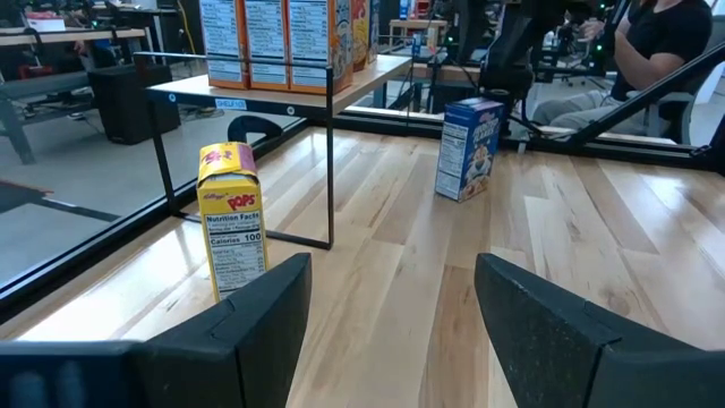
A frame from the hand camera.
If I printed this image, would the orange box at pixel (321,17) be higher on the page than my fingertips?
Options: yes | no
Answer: yes
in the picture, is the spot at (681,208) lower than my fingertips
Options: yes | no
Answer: no
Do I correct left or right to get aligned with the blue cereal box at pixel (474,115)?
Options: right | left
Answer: right
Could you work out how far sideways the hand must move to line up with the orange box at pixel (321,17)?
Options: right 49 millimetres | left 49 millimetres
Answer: left 49 millimetres
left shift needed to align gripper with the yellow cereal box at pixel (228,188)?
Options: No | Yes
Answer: Yes
